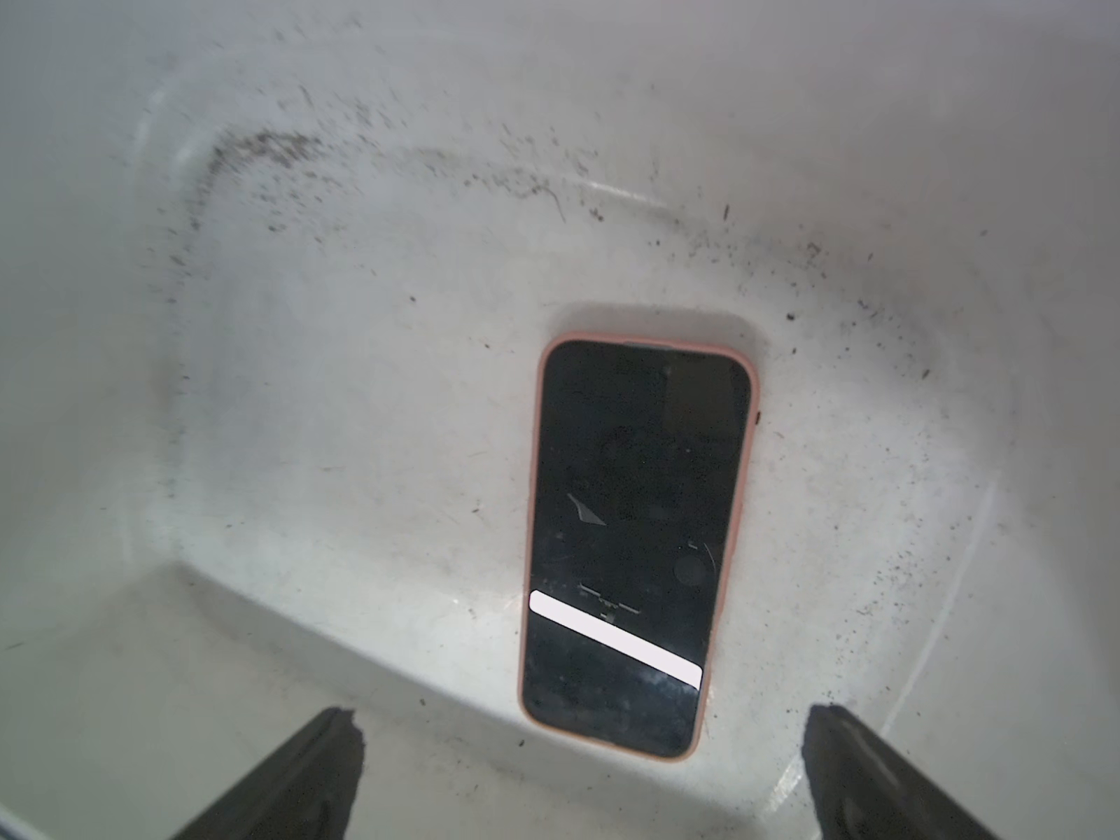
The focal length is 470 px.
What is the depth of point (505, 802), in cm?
21.2
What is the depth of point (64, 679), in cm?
19.7
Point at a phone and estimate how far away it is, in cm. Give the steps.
Pixel: (639, 544)
Opposite edges: (611, 746), (652, 343)
Size in pixels = sqrt((652 - 611)^2 + (746 - 343)^2) = 405 px
True size ≈ 15.6 cm
Distance from the camera = focal length * true size / size in pixels = 470 * 15.6 / 405 = 18.1 cm
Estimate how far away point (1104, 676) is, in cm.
15.4
